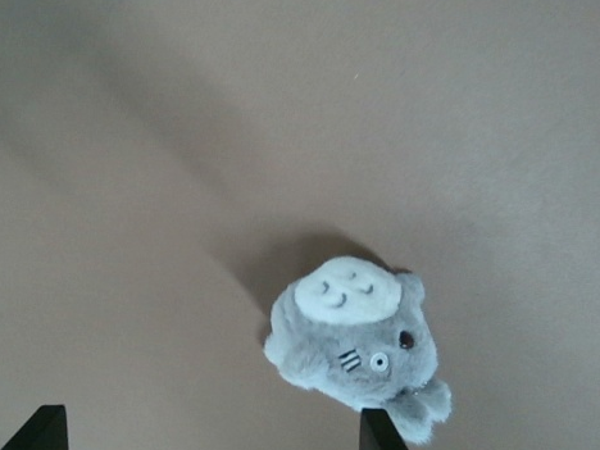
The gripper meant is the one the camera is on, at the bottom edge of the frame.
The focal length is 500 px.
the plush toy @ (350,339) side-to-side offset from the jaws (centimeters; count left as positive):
-6
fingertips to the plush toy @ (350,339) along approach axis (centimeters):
9
